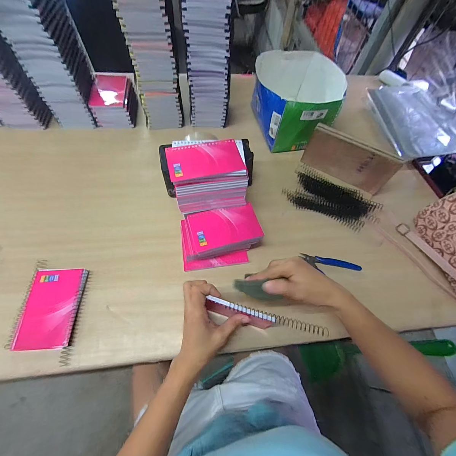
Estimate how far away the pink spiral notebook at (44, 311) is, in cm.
39.0
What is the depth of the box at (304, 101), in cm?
61.4
